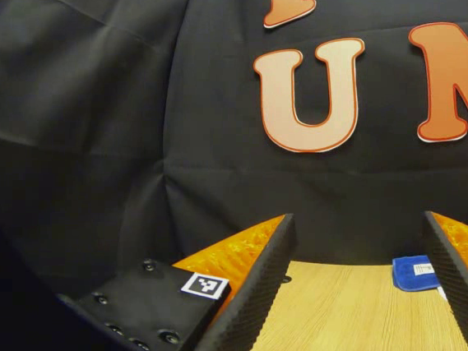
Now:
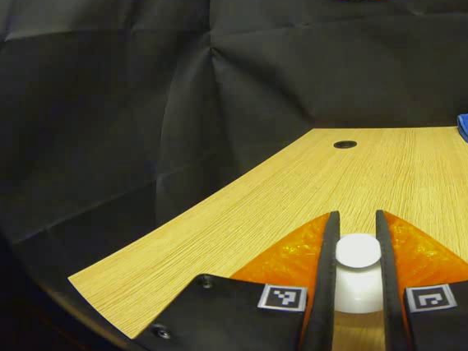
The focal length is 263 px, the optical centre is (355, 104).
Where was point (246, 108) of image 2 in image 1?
[195, 233]
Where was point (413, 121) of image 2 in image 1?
[350, 264]
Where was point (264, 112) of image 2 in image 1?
[211, 240]
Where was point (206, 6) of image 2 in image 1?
[159, 134]
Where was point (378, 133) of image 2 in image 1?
[316, 269]
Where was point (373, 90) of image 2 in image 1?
[309, 236]
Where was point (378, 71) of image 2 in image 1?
[314, 221]
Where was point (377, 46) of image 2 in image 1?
[312, 198]
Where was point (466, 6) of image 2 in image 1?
[402, 161]
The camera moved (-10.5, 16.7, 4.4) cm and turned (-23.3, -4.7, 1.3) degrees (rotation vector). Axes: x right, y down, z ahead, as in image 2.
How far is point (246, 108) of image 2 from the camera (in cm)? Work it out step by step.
In image 1: (195, 233)
Lens distortion: too large to triangulate
Depth by eye ≈ 73.2 cm
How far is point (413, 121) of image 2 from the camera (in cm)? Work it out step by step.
In image 1: (350, 264)
Lens distortion: too large to triangulate
Depth by eye ≈ 68.6 cm
